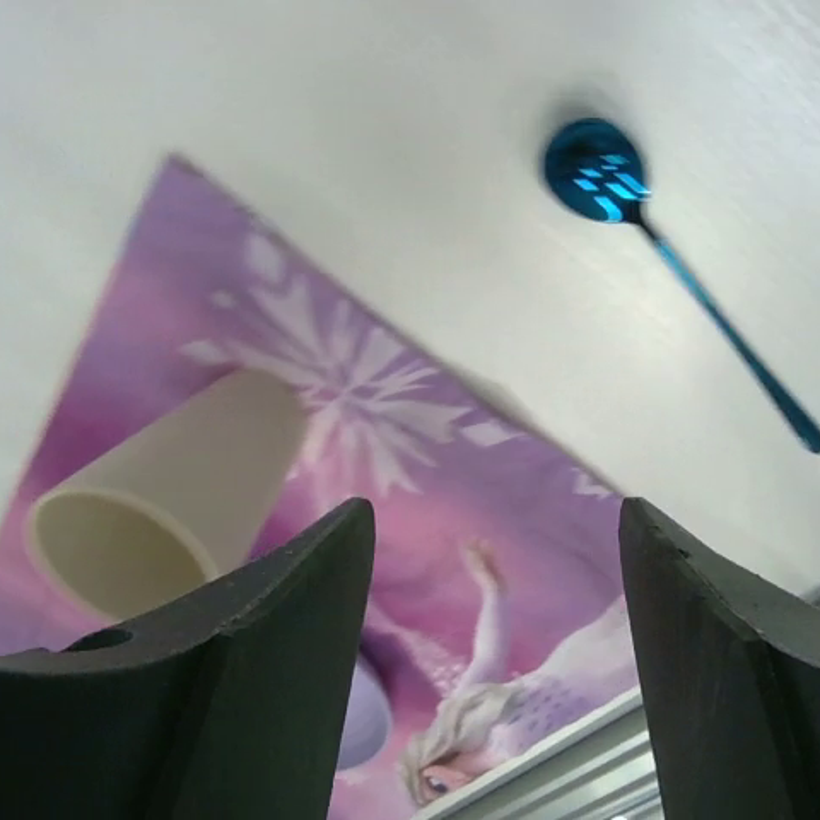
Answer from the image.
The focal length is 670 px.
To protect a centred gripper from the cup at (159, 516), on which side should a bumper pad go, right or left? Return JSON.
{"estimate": "left"}
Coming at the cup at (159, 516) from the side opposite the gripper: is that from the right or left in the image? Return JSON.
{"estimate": "left"}
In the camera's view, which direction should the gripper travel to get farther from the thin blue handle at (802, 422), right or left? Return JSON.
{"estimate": "left"}
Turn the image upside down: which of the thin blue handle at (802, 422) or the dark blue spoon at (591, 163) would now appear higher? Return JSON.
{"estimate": "the thin blue handle"}
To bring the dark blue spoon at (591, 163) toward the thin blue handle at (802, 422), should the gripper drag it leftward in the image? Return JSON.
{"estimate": "no"}
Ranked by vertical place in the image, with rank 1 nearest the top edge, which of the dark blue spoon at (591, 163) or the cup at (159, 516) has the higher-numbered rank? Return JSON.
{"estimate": "the cup"}
